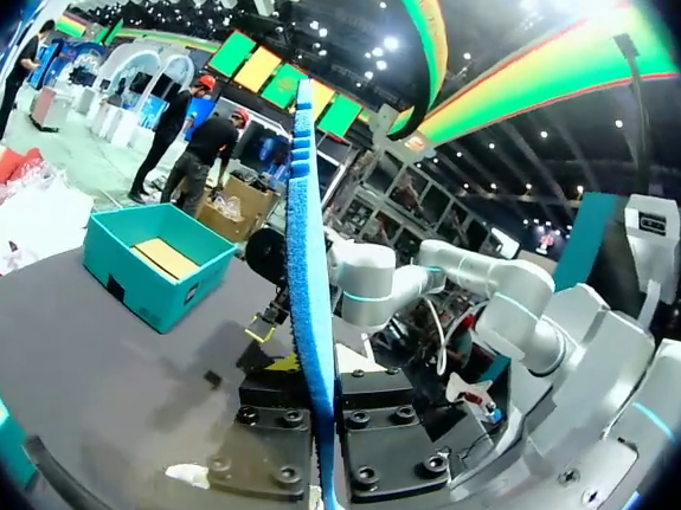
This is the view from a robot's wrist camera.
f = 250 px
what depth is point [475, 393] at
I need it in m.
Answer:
I'd say 1.818 meters.
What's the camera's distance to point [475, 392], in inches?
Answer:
Point [475, 392] sits about 72.9 inches away.
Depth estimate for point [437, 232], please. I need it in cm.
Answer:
It's about 251.6 centimeters away.
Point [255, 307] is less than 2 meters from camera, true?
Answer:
yes
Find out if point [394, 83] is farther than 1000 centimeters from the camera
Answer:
no
